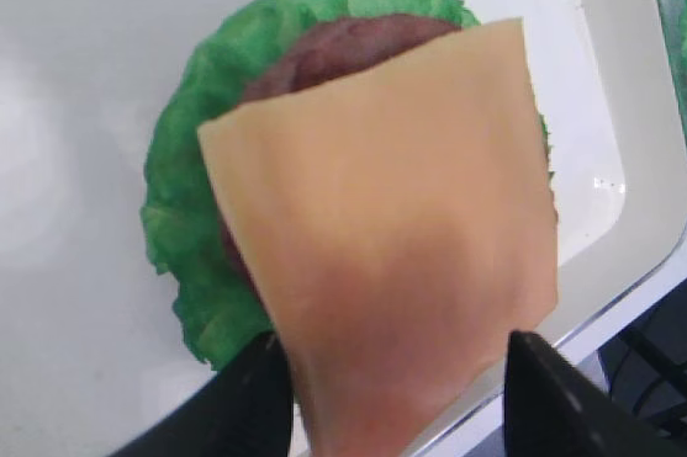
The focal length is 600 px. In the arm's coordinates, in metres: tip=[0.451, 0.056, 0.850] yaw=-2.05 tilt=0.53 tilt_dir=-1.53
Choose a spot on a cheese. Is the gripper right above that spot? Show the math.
Cheese: pixel (385, 200)
Spot straight below the gripper: (401, 355)
Offset right in the picture ≈ -0.003 m
Offset up in the picture ≈ 0.031 m
Picture right, in the arm's axes = (cos(yaw), sin(yaw)) = (cos(-2.05), sin(-2.05)) = (-0.461, -0.887)
Picture up, in the arm's axes = (-sin(yaw), cos(yaw)) = (0.887, -0.461)
Move = offset right × picture right + offset up × picture up = -0.003 × (-0.461, -0.887) + 0.031 × (0.887, -0.461) = (0.029, -0.012) m
Target = tip + move = (0.451, 0.056) + (0.029, -0.012) = (0.480, 0.044) m
Distance to move = √(0.029² + (-0.012)²) = 0.031 m
Lined up (within 0.02 m)? 0.031 ≥ 0.02, so no
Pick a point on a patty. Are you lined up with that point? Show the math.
Patty: pixel (338, 48)
Spot straight below the gripper: (401, 355)
Offset right in the picture ≈ -0.003 m
Offset up in the picture ≈ 0.063 m
Picture right, in the arm's axes = (cos(yaw), sin(yaw)) = (cos(-2.05), sin(-2.05)) = (-0.461, -0.887)
Picture up, in the arm's axes = (-sin(yaw), cos(yaw)) = (0.887, -0.461)
Move = offset right × picture right + offset up × picture up = -0.003 × (-0.461, -0.887) + 0.063 × (0.887, -0.461) = (0.057, -0.026) m
Target = tip + move = (0.451, 0.056) + (0.057, -0.026) = (0.508, 0.030) m
Distance to move = √(0.057² + (-0.026)²) = 0.063 m
Lined up (within 0.02 m)? 0.063 ≥ 0.02, so no
